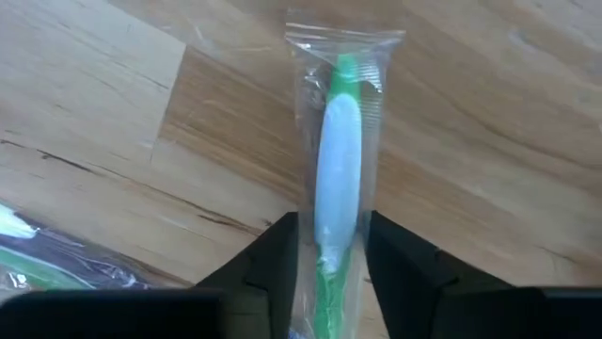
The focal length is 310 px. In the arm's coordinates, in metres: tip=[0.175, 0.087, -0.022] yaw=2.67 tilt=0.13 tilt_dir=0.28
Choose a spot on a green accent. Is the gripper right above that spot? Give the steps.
Green accent: at (343, 80)
Spot straight below the gripper: (336, 221)
Offset right in the picture ≈ 0.000 m
Offset up in the picture ≈ 0.049 m
Picture right, in the arm's axes = (cos(yaw), sin(yaw)) = (cos(2.67), sin(2.67)) = (-0.891, 0.454)
Picture up, in the arm's axes = (-sin(yaw), cos(yaw)) = (-0.454, -0.891)
Move = offset right × picture right + offset up × picture up = 0.000 × (-0.891, 0.454) + 0.049 × (-0.454, -0.891) = (-0.022, -0.044) m
New position = tip + move = (0.175, 0.087) + (-0.022, -0.044) = (0.153, 0.043) m
Distance to move = √((-0.022)² + (-0.044)²) = 0.049 m
Lined up (within 0.02 m)? 0.049 ≥ 0.02, so no
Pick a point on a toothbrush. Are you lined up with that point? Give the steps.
Toothbrush: at (340, 155)
Spot straight below the gripper: (336, 221)
Offset right in the picture ≈ 0.000 m
Offset up in the picture ≈ 0.029 m
Picture right, in the arm's axes = (cos(yaw), sin(yaw)) = (cos(2.67), sin(2.67)) = (-0.891, 0.454)
Picture up, in the arm's axes = (-sin(yaw), cos(yaw)) = (-0.454, -0.891)
Move = offset right × picture right + offset up × picture up = 0.000 × (-0.891, 0.454) + 0.029 × (-0.454, -0.891) = (-0.013, -0.026) m
New position = tip + move = (0.175, 0.087) + (-0.013, -0.026) = (0.162, 0.061) m
Distance to move = √((-0.013)² + (-0.026)²) = 0.029 m
Lined up (within 0.02 m)? 0.029 ≥ 0.02, so no
